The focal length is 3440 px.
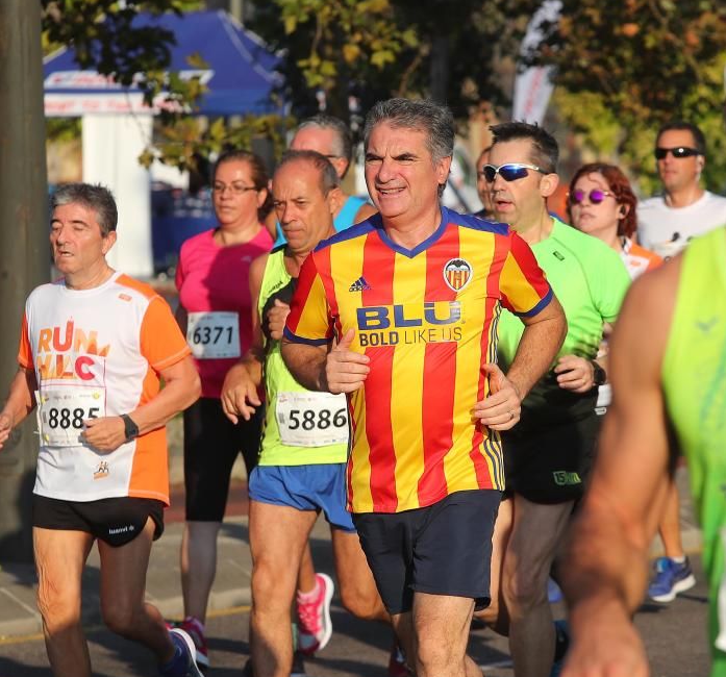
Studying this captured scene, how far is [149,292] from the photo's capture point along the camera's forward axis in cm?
1230

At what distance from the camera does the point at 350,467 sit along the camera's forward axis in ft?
34.9

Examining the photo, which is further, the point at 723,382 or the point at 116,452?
the point at 116,452

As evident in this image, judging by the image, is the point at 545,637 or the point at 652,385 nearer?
the point at 652,385

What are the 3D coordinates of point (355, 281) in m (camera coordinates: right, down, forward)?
(-0.02, -0.17, 10.47)

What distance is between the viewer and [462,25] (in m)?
28.5

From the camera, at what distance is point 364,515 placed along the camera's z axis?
1058 centimetres

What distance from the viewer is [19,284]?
18.0 m

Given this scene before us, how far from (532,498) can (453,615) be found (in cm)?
231

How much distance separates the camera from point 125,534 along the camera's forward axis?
1204 centimetres

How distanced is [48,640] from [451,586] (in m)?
2.08

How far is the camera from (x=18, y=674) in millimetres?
14498

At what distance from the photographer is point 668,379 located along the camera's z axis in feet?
16.7

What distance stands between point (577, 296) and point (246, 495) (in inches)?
403

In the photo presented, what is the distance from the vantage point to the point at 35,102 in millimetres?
18309

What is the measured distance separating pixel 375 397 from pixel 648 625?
20.3 feet

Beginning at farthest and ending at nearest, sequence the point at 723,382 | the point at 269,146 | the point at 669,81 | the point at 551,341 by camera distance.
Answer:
the point at 669,81 > the point at 269,146 > the point at 551,341 > the point at 723,382

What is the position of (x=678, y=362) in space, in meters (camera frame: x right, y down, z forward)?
(0.47, 0.04, 5.06)

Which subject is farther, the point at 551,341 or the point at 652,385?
the point at 551,341

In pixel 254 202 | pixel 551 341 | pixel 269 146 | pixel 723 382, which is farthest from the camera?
pixel 269 146

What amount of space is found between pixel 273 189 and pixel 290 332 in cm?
212

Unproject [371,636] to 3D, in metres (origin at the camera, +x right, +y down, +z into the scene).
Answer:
(0.04, 1.39, 15.99)

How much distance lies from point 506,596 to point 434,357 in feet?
6.93
